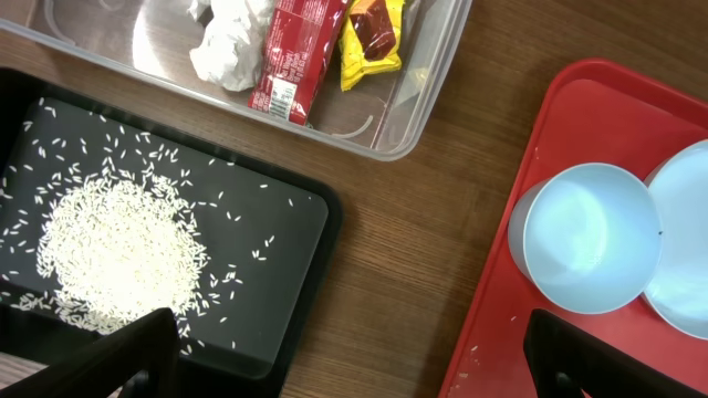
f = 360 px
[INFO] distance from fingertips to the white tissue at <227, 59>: 211 mm.
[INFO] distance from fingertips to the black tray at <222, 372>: 250 mm.
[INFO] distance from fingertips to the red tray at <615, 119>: 352 mm.
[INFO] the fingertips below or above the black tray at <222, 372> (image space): Above.
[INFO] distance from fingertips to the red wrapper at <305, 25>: 222 mm.
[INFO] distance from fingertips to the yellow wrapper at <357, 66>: 228 mm.
